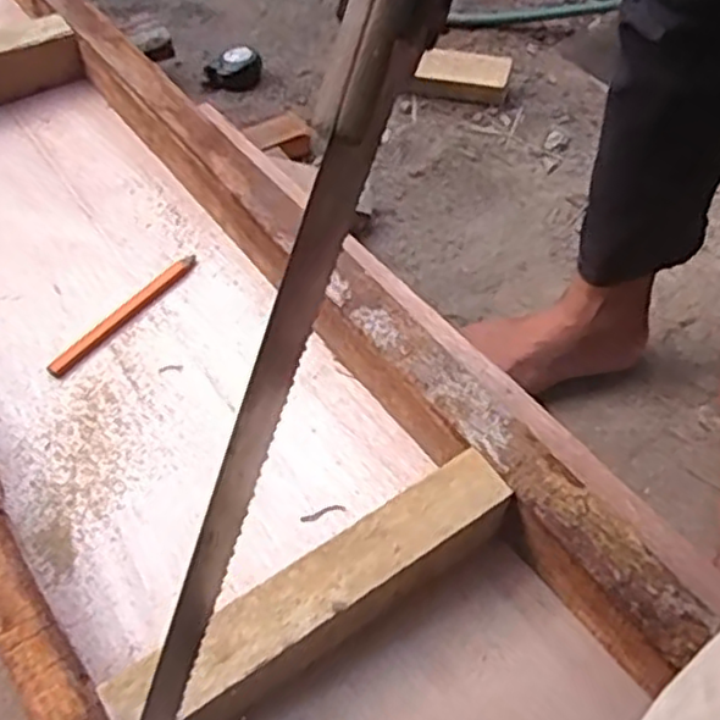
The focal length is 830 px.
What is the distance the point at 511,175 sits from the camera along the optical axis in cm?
102.9

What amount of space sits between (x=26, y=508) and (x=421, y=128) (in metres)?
0.76

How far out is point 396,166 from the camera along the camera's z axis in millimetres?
1043

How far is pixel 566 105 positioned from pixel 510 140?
0.11m

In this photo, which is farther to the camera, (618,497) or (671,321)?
(671,321)

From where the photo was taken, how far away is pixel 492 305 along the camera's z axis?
892 millimetres

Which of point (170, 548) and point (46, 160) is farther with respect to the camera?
point (46, 160)

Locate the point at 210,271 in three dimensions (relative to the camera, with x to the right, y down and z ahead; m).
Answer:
(-0.119, -0.071, 0.655)

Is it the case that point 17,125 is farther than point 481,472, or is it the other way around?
point 17,125

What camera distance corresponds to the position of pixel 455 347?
637mm

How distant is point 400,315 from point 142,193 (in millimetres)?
288

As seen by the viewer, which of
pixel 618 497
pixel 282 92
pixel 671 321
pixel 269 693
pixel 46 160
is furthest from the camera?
pixel 282 92

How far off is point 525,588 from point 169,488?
9.01 inches

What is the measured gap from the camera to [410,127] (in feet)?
3.56

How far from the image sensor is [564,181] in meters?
1.02

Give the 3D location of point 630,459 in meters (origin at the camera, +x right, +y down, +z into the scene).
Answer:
(0.245, 0.090, 0.773)

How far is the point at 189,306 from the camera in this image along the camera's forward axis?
2.068 feet

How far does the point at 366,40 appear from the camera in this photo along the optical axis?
0.879 ft

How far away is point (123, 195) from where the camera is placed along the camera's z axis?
2.319 feet

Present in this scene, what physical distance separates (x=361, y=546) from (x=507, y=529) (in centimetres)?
11.0

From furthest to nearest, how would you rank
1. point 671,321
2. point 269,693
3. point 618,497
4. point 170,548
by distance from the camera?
point 671,321 > point 618,497 > point 170,548 > point 269,693

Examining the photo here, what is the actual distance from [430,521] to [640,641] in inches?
4.77

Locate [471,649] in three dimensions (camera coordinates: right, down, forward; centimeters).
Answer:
(6.3, 16.3, 48.1)
